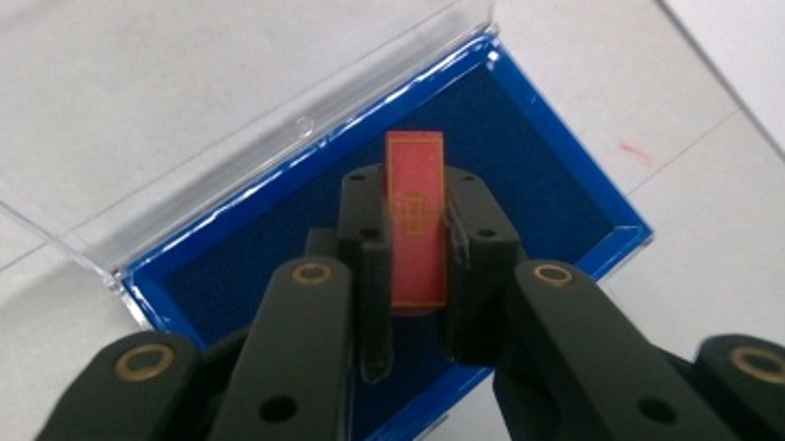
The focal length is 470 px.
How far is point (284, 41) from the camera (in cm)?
15.6
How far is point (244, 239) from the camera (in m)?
0.13
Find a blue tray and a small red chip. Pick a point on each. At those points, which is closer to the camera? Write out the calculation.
Blue tray: at (194, 282), depth ≈ 12.6 cm
Small red chip: at (414, 147), depth ≈ 10.3 cm
Comparison: 10.3 < 12.6
Answer: small red chip
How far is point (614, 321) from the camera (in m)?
0.07
